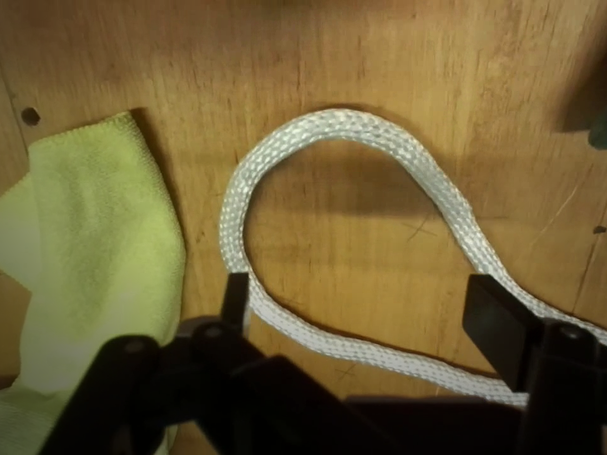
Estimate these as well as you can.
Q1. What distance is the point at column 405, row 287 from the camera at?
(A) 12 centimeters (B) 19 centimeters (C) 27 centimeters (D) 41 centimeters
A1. (C) 27 centimeters

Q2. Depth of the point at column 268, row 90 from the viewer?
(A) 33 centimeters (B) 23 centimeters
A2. (B) 23 centimeters

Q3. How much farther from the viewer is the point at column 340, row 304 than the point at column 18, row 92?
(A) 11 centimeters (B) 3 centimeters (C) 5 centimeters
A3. (C) 5 centimeters

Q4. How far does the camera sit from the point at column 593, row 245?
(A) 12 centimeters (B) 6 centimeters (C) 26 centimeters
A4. (C) 26 centimeters

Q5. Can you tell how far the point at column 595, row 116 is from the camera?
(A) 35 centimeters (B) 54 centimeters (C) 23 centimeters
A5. (C) 23 centimeters

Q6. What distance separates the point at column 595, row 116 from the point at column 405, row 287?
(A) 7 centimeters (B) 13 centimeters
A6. (B) 13 centimeters

